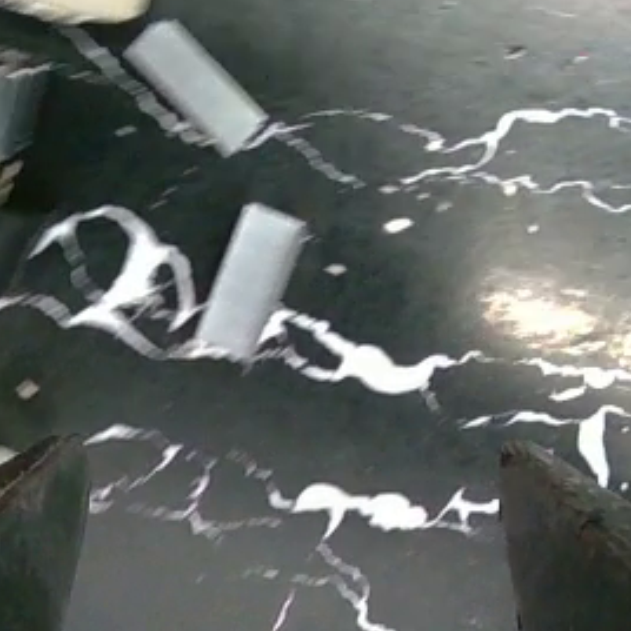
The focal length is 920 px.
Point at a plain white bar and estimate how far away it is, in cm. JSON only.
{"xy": [168, 55], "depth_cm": 17.2}
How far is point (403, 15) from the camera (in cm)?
17.1
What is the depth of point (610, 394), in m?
0.20
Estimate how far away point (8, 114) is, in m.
0.16
